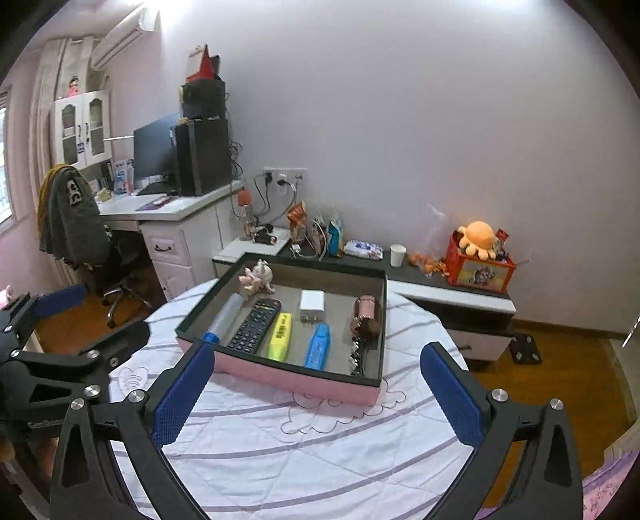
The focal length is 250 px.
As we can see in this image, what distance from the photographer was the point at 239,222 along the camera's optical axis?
1248mm

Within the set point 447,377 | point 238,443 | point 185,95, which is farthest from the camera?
point 185,95

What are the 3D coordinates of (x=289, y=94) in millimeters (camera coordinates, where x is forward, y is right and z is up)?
(972, -131, 883)

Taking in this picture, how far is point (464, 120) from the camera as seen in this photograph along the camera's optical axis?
0.807 meters

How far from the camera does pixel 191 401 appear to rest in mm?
83

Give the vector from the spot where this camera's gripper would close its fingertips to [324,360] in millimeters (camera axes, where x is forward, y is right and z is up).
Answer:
(192, 11, -80)

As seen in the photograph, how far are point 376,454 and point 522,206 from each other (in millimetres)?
1315

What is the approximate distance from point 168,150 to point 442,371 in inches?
61.68

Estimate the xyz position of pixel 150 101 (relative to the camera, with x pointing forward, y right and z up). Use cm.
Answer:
(110.4, -115.0, 120.4)

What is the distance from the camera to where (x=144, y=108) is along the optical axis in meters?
1.140

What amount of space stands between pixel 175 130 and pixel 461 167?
1.324 metres

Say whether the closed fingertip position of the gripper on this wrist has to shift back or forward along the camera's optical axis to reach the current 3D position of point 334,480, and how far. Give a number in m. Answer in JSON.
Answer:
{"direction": "forward", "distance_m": 0.061}

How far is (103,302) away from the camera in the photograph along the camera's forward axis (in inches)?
55.18

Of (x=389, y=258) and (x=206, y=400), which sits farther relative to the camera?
(x=389, y=258)

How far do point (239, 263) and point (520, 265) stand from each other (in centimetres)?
142.3

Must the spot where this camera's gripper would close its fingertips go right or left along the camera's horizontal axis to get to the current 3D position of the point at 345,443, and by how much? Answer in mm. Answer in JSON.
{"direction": "right", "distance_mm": 33}

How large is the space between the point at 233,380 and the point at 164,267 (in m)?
0.987

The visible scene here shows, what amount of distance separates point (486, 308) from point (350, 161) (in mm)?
915

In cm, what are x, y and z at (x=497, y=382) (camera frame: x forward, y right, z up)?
(93.7, 94.7, -56.3)

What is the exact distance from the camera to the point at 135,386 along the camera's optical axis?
26.2 cm

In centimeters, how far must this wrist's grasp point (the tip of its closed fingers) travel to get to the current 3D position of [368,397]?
18.3

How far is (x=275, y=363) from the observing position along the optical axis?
269 millimetres

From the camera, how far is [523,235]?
959mm

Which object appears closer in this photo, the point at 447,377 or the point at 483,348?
the point at 447,377

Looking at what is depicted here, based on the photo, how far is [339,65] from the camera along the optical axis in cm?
83.7

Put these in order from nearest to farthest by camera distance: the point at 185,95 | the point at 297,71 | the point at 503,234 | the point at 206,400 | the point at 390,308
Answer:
the point at 206,400
the point at 390,308
the point at 185,95
the point at 297,71
the point at 503,234

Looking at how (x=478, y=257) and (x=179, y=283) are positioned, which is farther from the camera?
(x=179, y=283)
